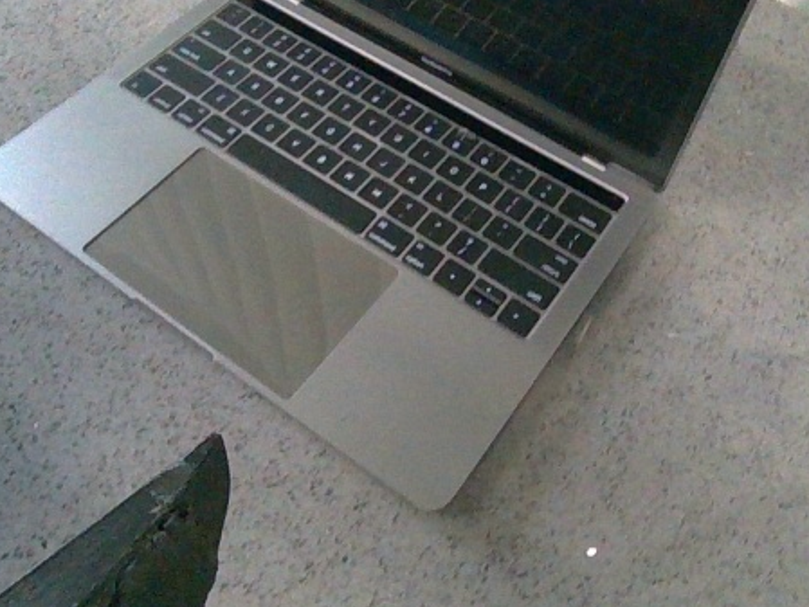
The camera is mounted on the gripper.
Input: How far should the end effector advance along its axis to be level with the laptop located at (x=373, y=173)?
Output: Estimated 0.290m.
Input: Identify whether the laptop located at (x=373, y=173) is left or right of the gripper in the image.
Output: Looks like left.
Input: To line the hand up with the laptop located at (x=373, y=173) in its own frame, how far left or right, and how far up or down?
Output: Go 0.051m left and 0.067m down.
